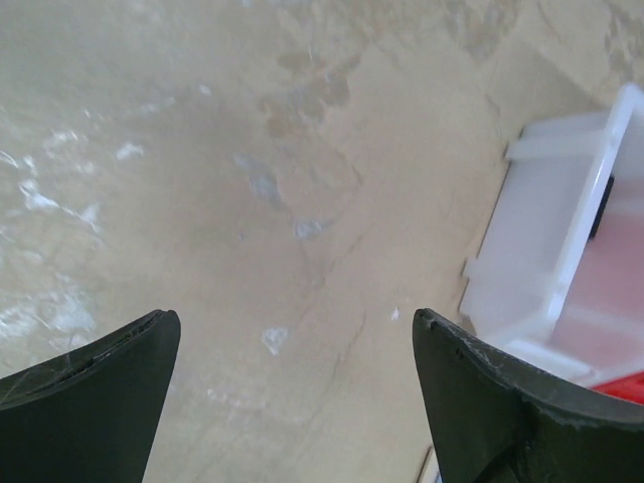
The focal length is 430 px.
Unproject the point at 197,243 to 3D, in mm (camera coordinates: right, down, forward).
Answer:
(-69, 1, 238)

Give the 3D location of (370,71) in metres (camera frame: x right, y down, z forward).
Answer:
(0.030, -0.105, 0.268)

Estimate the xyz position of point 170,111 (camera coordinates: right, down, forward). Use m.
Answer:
(-0.080, -0.068, 0.226)

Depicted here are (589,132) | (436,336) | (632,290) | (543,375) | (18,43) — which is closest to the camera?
(543,375)

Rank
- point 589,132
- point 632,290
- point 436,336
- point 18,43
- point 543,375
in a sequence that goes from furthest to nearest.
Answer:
1. point 632,290
2. point 589,132
3. point 18,43
4. point 436,336
5. point 543,375

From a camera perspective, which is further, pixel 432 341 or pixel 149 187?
pixel 149 187

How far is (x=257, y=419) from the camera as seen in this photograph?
263mm

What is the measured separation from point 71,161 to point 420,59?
21.4 centimetres

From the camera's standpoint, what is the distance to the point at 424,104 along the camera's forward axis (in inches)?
11.23

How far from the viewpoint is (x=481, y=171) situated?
30.9 cm

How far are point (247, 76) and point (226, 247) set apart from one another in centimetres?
9.5

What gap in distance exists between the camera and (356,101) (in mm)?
266

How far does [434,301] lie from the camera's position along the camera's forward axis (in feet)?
1.000

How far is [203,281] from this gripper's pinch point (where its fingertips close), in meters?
0.110

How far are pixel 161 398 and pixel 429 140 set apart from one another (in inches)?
9.08

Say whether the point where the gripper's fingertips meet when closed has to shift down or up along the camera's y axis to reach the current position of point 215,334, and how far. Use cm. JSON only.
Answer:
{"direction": "down", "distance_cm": 2.7}

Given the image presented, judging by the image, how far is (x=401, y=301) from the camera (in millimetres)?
294

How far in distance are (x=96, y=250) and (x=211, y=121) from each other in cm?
9.1

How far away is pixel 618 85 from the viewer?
1.159ft

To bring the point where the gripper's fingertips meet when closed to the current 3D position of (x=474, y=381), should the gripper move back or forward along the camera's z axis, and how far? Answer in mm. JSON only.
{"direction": "back", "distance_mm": 55}

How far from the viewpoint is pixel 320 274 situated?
0.883ft

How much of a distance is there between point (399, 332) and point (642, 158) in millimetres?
205

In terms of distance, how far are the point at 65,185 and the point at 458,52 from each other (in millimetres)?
253

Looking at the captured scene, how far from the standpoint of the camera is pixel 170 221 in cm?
23.2

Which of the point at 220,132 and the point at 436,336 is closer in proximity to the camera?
the point at 436,336

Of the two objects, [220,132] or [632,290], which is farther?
[632,290]

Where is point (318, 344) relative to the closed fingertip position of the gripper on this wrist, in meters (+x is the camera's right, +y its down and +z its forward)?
(0.007, 0.039, 0.126)
